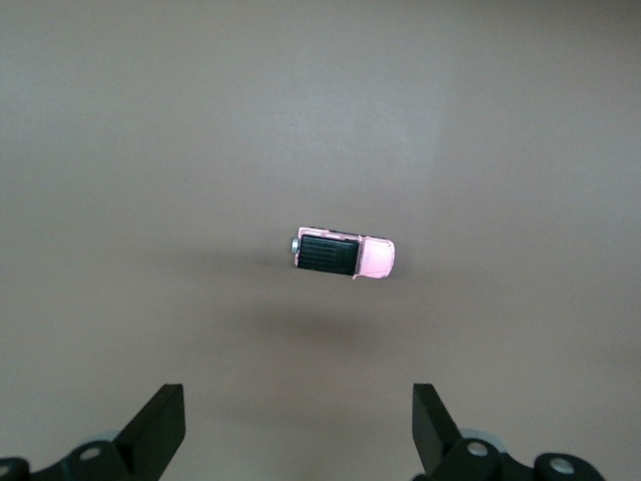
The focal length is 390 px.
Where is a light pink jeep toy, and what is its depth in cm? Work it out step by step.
Position in the image: (322, 250)
Edge pixels: (292, 246), (393, 261)
Apparent size = sqrt((393 - 292)^2 + (261 - 246)^2) = 102 px
True size: about 12.9 cm
Depth = focal length * true size / apparent size = 390 * 12.9 / 102 = 49.3 cm
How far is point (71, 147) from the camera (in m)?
0.498
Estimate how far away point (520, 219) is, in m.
0.504
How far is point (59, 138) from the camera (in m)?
0.496
